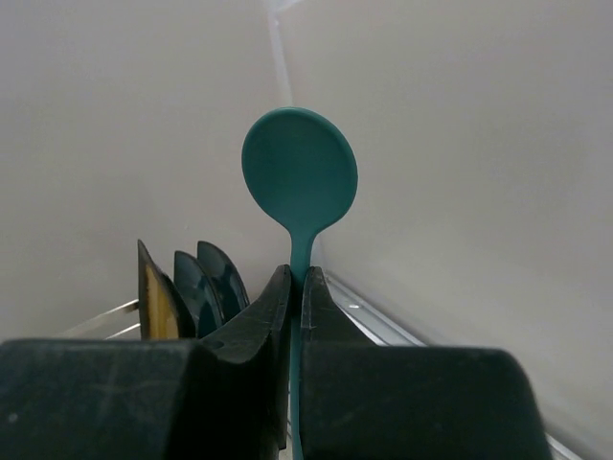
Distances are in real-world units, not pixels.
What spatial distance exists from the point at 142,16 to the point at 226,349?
56.2cm

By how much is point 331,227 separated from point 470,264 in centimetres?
30.5

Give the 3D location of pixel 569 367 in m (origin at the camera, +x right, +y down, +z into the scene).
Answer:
(0.262, 0.145, 0.383)

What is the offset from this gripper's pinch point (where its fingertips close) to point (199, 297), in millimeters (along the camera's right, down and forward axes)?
(-112, 53, 235)

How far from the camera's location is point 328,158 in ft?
0.42

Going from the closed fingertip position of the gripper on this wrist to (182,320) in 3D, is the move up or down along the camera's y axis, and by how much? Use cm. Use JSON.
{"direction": "down", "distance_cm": 6.3}

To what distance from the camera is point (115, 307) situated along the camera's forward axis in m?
0.60

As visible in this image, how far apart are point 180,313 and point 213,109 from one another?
36.6 cm

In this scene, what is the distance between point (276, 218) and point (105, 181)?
0.49 m

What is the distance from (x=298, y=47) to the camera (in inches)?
22.70

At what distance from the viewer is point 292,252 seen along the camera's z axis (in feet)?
0.46

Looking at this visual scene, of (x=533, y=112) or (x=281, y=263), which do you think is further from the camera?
(x=281, y=263)

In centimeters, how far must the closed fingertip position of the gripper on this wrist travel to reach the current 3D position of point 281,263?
61.3

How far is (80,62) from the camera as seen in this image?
1.552 ft

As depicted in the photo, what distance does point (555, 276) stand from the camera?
359 millimetres

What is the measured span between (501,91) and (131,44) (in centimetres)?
46.0

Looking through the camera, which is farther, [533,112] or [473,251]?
[473,251]

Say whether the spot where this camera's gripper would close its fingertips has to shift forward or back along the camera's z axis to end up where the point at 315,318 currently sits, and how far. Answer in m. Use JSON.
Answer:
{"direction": "back", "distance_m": 0.058}

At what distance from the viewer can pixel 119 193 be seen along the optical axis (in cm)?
54.7

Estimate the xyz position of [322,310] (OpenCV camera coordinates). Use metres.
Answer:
(0.002, 0.021, 0.098)

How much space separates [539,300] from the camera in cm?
38.3

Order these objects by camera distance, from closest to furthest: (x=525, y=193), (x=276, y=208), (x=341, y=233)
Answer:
(x=276, y=208) → (x=525, y=193) → (x=341, y=233)

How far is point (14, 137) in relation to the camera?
18.12 inches

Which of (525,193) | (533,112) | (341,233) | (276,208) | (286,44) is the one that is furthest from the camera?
(341,233)

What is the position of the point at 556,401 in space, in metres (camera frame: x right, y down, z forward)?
(0.269, 0.193, 0.413)

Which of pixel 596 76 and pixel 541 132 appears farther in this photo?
pixel 541 132

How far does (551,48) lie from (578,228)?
152mm
